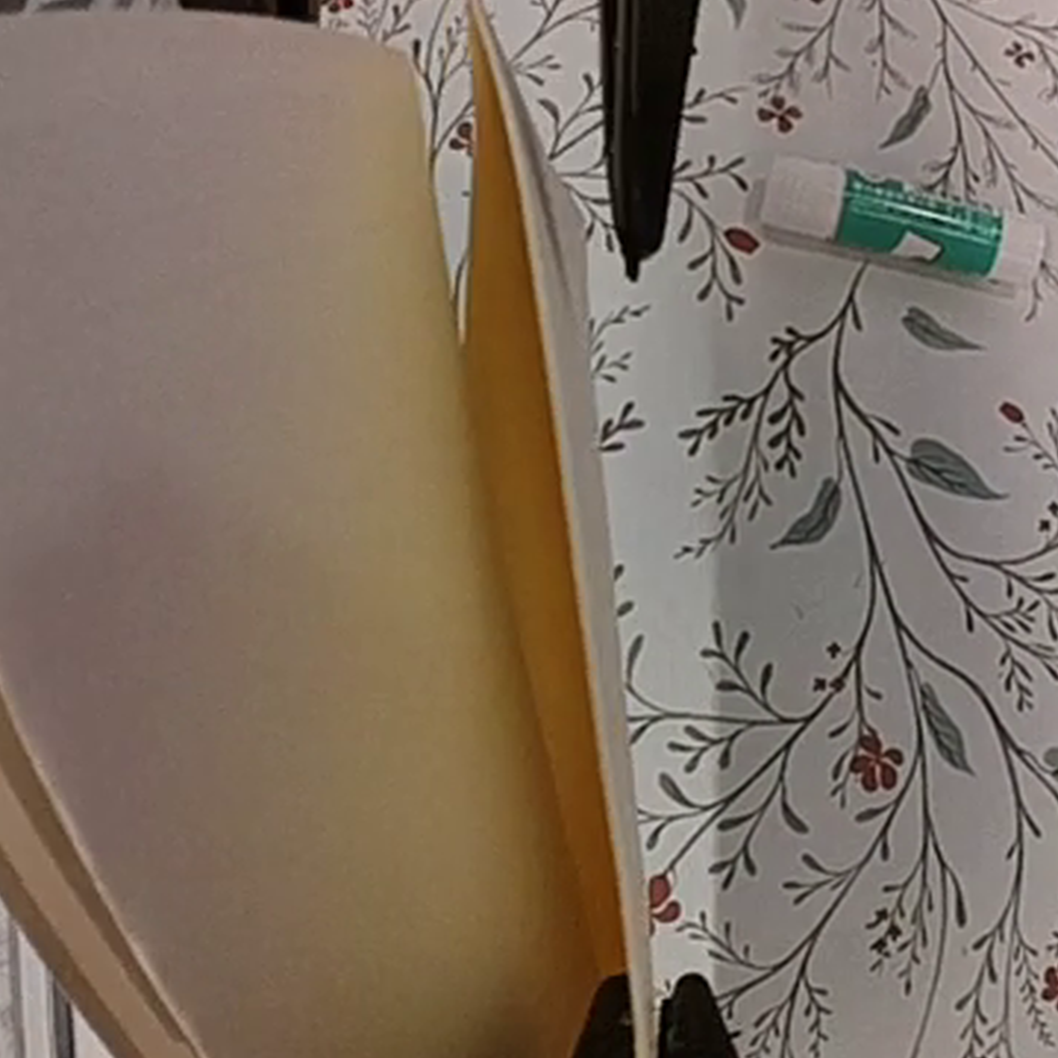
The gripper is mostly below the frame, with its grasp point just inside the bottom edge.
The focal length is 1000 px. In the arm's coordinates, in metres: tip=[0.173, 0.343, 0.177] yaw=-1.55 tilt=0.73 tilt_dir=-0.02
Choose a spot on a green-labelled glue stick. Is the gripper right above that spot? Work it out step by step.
Green-labelled glue stick: at (844, 210)
Going straight down, the gripper lands at: (634, 879)
Gap right in the image ≈ 0.067 m
Gap up in the image ≈ 0.190 m
Image right, in the arm's axes = (cos(yaw), sin(yaw)) = (cos(-1.55), sin(-1.55)) = (0.021, -1.000)
Image up, in the arm's axes = (-sin(yaw), cos(yaw)) = (1.000, 0.021)
Move = gap right × image right + gap up × image up = 0.067 × (0.021, -1.000) + 0.190 × (1.000, 0.021) = (0.191, -0.063) m
Target = tip + move = (0.173, 0.343) + (0.191, -0.063) = (0.364, 0.280) m
Length of the move = √(0.191² + (-0.063)²) = 0.201 m
Lined up (within 0.02 m)? 0.201 ≥ 0.02, so no
